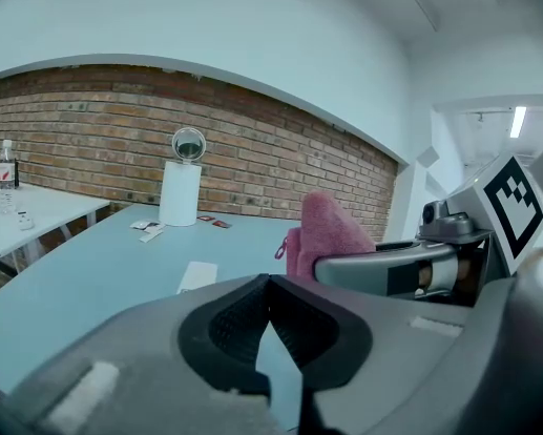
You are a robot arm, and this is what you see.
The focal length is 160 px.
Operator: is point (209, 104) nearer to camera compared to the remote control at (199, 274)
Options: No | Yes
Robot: No
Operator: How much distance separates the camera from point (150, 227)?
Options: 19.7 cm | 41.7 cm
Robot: 41.7 cm
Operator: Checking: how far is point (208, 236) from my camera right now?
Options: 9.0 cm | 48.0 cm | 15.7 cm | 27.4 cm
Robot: 48.0 cm
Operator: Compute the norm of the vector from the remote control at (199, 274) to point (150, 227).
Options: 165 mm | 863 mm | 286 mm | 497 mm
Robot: 286 mm
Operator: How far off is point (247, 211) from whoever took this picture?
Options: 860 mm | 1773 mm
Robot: 860 mm
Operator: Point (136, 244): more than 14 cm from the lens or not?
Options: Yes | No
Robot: Yes
